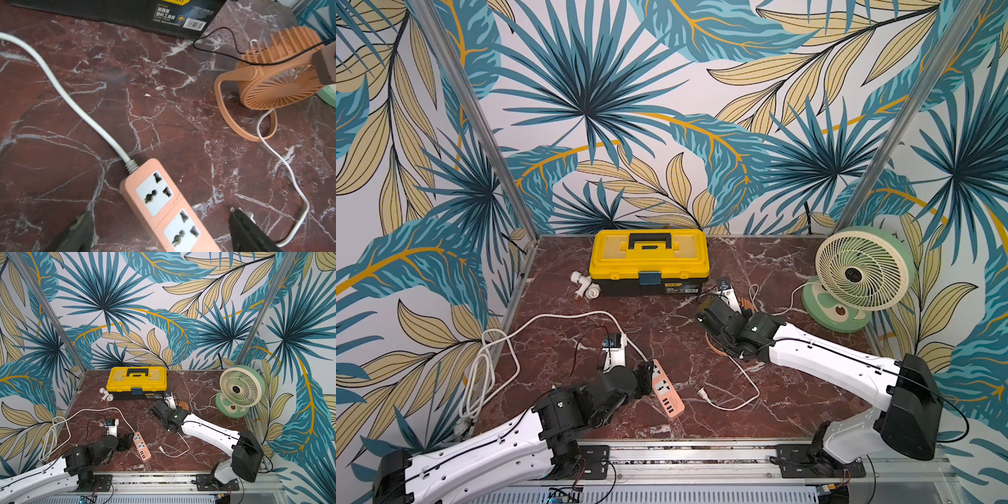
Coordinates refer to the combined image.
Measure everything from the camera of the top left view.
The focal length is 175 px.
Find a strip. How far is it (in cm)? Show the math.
Location: (170, 220)
Opposite edges: (155, 242), (195, 214)
Span in the image = √((195 − 155)² + (242 − 214)²) = 49 px
True span ≈ 5.3 cm
Depth = focal length × true span / span in the image = 175 × 5.3 / 49 = 18.9 cm
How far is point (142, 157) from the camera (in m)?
0.24
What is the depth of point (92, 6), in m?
0.27
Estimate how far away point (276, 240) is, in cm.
26.4
